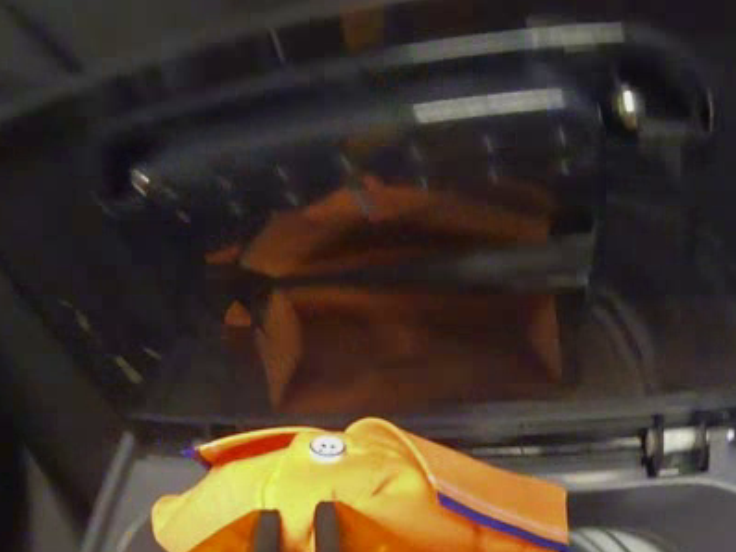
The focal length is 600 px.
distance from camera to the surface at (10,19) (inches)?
20.4 in.
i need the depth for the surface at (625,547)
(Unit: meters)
0.273 m.
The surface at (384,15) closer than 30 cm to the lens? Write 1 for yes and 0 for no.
1
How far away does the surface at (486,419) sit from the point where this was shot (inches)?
10.8 in.
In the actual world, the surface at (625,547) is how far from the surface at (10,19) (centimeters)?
77.4 cm.
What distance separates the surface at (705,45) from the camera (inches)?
6.0 in.
